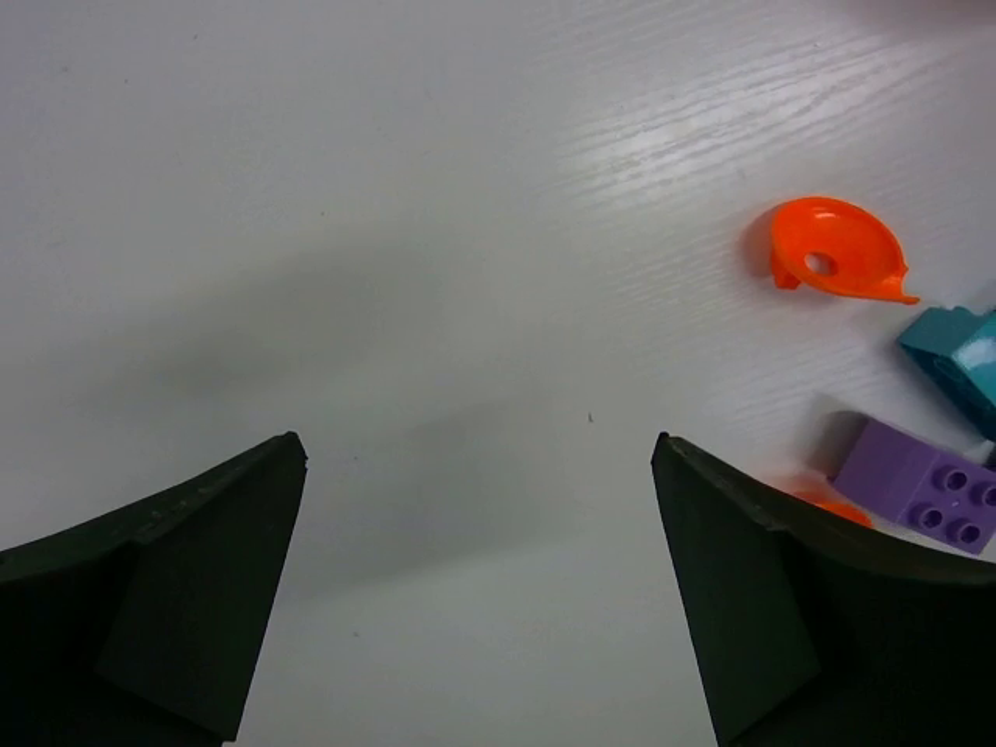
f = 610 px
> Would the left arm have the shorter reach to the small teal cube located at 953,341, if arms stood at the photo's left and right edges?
no
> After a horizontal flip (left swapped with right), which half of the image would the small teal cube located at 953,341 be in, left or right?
left
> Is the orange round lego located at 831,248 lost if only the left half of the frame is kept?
yes
